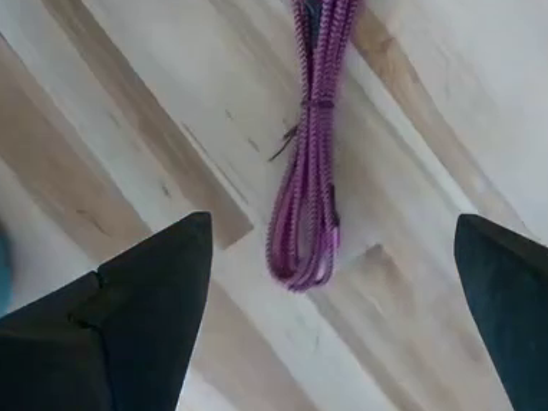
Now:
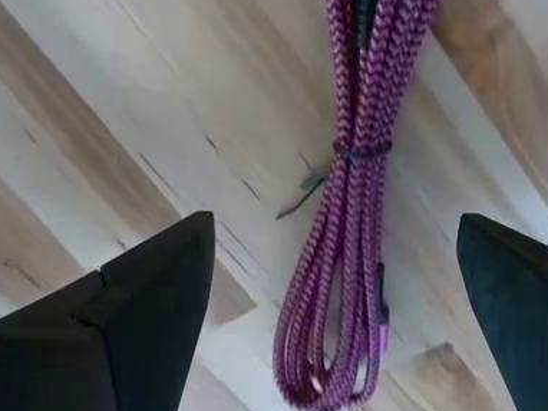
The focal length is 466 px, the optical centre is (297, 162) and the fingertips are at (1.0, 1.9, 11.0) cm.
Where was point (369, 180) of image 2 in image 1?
[321, 121]
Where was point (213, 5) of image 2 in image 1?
[231, 30]
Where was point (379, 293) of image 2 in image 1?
[332, 208]
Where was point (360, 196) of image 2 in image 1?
[316, 134]
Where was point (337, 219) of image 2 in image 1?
[303, 152]
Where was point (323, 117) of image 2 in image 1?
[295, 94]
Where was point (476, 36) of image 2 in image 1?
[375, 45]
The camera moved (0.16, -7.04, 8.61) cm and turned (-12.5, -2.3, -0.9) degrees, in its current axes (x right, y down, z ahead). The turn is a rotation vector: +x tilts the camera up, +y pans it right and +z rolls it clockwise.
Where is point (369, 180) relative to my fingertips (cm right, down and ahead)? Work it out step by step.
In image 1: (321, 121)
Lens distortion: small
Corrected for the turn = (321, 121) rotated by (12.5, 2.3, 0.9) degrees = (343, 15)
Disparity in y = 15 - 180 = -165 px
Pixels from centre = 15 - 162 = -147 px
Depth = (focal length * move down - pixels from centre * move ahead) / disparity = (466 * (-7.04) - (-147) * 8.61) / (-165) = (-3280.64 - (-1265.67)) / (-165) = -2014.97 / (-165) = 12.2 cm
Right of the camera = (x - centre x) * depth / focal length = (369 - 297) * 12.2 / 466 = 1.9 cm
Down from the camera = (y - centre y) * depth / focal length = (180 - 162) * 12.2 / 466 = 0.5 cm
Offset = (right, down, depth) - fingertips = (1.9, 0.5, 12.2) - (1.0, 1.9, 11.0) = (0.9, -1.4, 1.2) cm
Between the fingers? no
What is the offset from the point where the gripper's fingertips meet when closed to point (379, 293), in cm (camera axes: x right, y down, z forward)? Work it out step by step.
In image 1: (332, 208)
Lens distortion: small
Corrected for the turn = (332, 208) rotated by (12.5, 2.3, 0.9) degrees = (351, 107)
Disparity in y = 107 - 293 = -186 px
Pixels from centre = 107 - 162 = -55 px
Depth = (focal length * move down - pixels from centre * move ahead) / disparity = (466 * (-7.04) - (-55) * 8.61) / (-186) = (-3280.64 - (-473.55)) / (-186) = -2807.09 / (-186) = 15.1 cm
Right of the camera = (x - centre x) * depth / focal length = (379 - 297) * 15.1 / 466 = 2.7 cm
Down from the camera = (y - centre y) * depth / focal length = (293 - 162) * 15.1 / 466 = 4.2 cm
Offset = (right, down, depth) - fingertips = (2.7, 4.2, 15.1) - (1.0, 1.9, 11.0) = (1.7, 2.3, 4.1) cm
Between the fingers? no
